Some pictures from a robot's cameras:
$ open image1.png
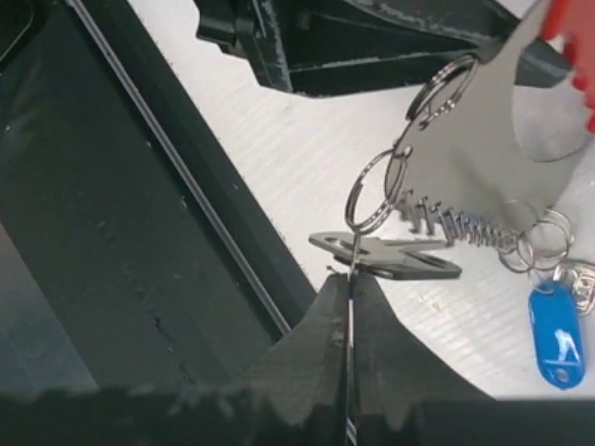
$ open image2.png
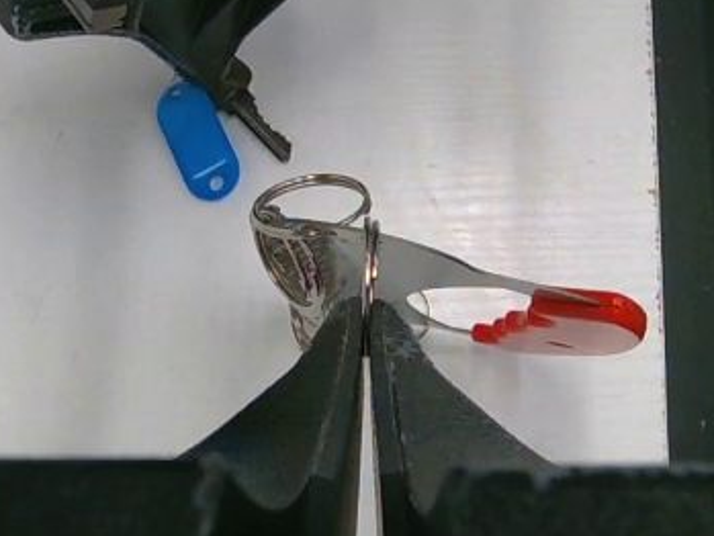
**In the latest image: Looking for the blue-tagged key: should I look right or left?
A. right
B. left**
B.

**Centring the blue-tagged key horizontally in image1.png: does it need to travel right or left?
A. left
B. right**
A.

